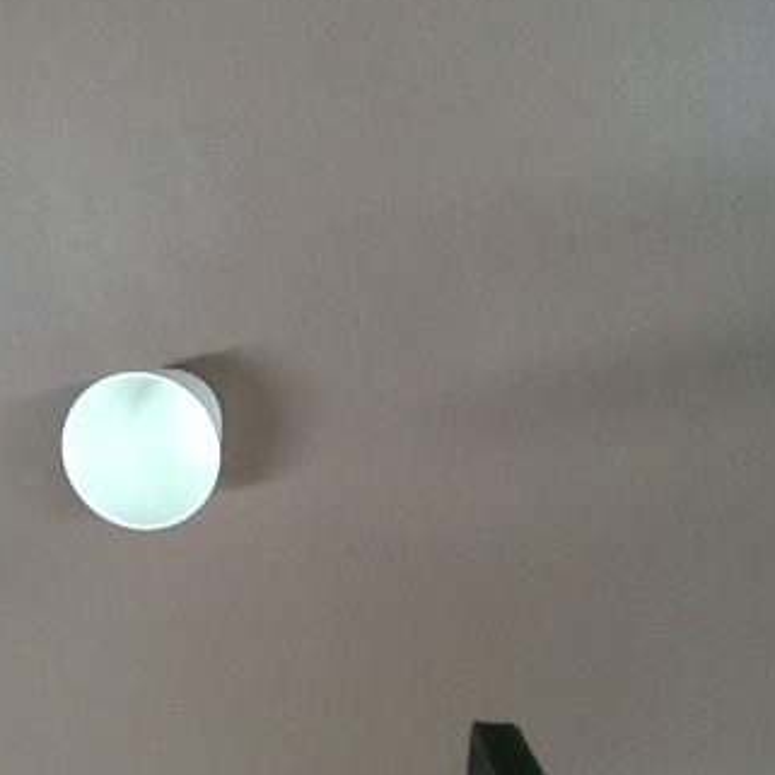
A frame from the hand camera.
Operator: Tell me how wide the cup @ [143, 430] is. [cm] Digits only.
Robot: 7.6
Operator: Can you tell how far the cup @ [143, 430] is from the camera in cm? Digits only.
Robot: 44.8
